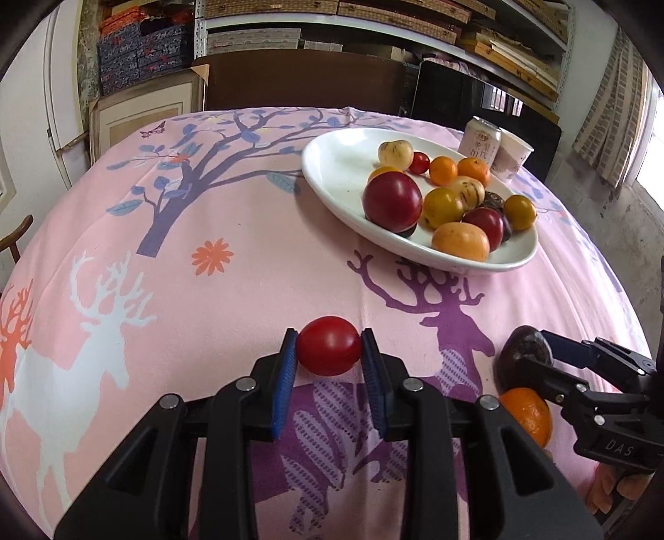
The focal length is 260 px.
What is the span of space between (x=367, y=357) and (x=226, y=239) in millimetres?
137

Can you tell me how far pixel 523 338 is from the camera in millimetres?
129

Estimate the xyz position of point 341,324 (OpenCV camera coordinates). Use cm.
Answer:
(0.6, 2.3, 11.6)

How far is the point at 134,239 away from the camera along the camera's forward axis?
172mm

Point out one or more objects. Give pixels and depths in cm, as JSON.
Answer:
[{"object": "red tomato", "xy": [329, 345], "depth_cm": 10.8}]

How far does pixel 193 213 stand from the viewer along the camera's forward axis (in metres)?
0.20

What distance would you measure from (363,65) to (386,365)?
112.8 cm

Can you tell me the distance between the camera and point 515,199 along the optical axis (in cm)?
20.0

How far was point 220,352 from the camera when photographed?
128 mm

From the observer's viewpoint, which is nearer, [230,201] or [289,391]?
[289,391]

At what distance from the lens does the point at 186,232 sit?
18.3cm

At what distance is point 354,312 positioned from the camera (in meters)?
0.15

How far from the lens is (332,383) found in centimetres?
12.5

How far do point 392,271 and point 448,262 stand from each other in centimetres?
4.5

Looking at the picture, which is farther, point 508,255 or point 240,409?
point 508,255

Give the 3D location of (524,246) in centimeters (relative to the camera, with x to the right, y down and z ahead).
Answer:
(18.7, -2.5, 18.9)

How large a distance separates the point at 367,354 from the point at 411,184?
0.11 meters

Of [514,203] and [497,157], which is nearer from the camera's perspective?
[514,203]
